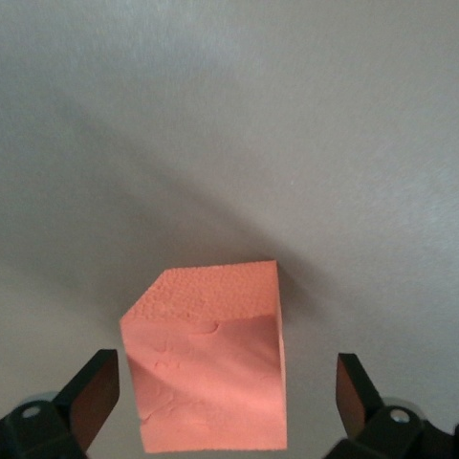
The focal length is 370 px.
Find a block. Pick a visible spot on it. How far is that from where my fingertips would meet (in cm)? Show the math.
Where the fingertips would meet: at (228, 373), depth ≈ 16.4 cm
Block: at (203, 332), depth ≈ 13.4 cm
Ahead = object depth − fingertip depth = 13.4 − 16.4 = -3.0 cm
Right of the fingertips ≈ -0.7 cm
Down from the fingertips ≈ -2.7 cm
Distance = √(ahead² + right² + down²) = √((-3.0)² + (-0.7)² + (-2.7)²) = 4.1 cm
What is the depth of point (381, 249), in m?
0.18
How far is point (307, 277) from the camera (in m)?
0.19
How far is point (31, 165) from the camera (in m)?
0.19
